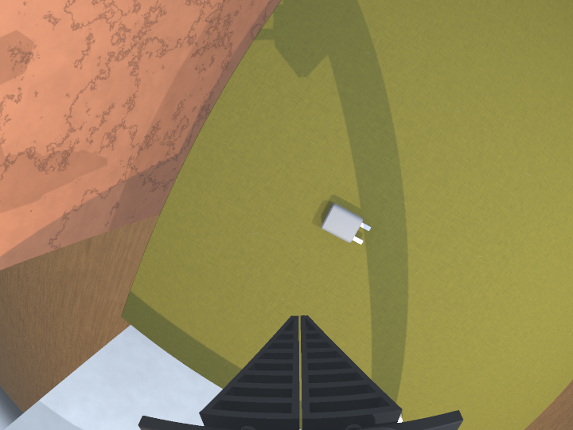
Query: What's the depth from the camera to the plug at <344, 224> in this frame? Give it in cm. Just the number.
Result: 40
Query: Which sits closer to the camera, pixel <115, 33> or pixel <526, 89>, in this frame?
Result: pixel <526, 89>
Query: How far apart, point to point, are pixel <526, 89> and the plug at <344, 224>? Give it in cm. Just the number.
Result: 38
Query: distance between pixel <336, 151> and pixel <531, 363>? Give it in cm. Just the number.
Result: 58
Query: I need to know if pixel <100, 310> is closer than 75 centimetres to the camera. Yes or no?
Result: no
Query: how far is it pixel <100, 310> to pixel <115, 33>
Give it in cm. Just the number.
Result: 155
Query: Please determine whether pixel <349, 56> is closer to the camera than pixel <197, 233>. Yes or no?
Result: yes
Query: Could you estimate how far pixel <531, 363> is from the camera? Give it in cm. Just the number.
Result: 40
